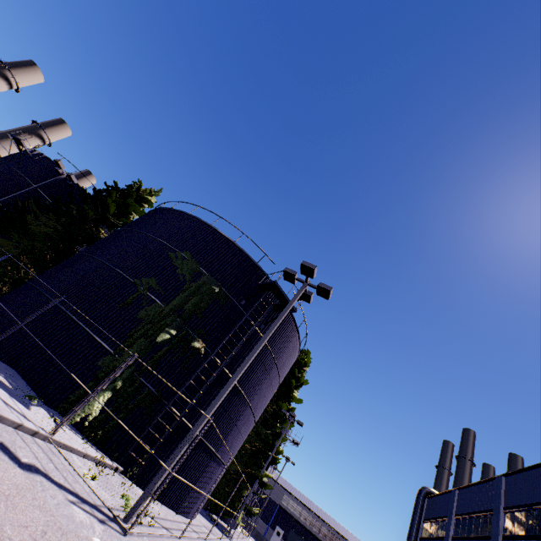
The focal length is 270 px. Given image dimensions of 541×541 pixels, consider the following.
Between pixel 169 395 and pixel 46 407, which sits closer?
pixel 46 407

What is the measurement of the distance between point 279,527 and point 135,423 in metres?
56.0

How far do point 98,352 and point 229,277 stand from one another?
25.1 ft

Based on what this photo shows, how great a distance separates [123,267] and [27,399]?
301 inches

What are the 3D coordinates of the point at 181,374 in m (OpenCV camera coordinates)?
(-4.50, 5.22, 13.65)

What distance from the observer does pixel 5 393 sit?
793 centimetres

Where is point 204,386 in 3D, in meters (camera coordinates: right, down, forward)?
(-3.38, 6.00, 13.95)

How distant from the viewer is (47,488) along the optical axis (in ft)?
18.9

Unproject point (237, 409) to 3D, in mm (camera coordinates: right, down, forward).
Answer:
(-1964, 8181, 15914)

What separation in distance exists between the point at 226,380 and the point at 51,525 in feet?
34.4

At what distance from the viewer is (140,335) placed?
13297 mm

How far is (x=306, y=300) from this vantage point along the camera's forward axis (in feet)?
43.8

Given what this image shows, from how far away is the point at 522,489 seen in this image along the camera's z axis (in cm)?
1944

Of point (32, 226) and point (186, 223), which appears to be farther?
point (32, 226)

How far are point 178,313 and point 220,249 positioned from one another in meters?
4.87

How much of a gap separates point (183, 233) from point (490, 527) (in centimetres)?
3210

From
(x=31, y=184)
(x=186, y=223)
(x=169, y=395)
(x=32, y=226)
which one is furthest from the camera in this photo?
(x=31, y=184)

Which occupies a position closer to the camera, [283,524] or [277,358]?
[277,358]

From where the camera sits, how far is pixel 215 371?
14.5 m

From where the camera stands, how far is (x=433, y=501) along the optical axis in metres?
31.4

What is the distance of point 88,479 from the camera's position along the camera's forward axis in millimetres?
7832

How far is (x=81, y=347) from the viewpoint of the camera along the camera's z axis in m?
12.4

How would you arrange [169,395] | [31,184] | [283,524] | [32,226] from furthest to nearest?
[283,524] > [31,184] > [32,226] > [169,395]
